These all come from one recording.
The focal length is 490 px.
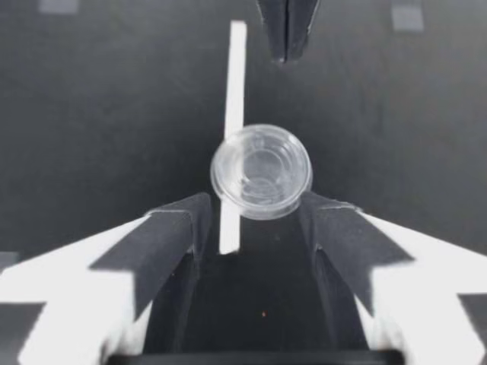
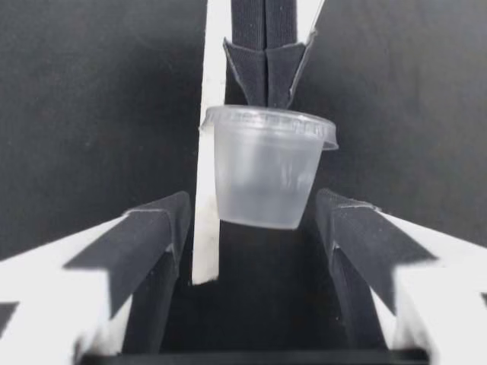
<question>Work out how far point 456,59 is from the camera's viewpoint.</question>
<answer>7.8 inches.</answer>
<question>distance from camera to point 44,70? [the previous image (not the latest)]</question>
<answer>10.7 inches.</answer>
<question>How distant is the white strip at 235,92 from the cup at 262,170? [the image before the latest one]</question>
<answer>2.6 inches.</answer>
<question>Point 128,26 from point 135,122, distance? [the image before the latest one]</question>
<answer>2.6 inches.</answer>
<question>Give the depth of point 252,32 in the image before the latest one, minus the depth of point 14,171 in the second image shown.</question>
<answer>4.5 inches.</answer>
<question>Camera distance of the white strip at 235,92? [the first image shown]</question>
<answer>10.6 inches.</answer>
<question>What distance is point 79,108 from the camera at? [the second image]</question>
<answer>7.1 inches.</answer>
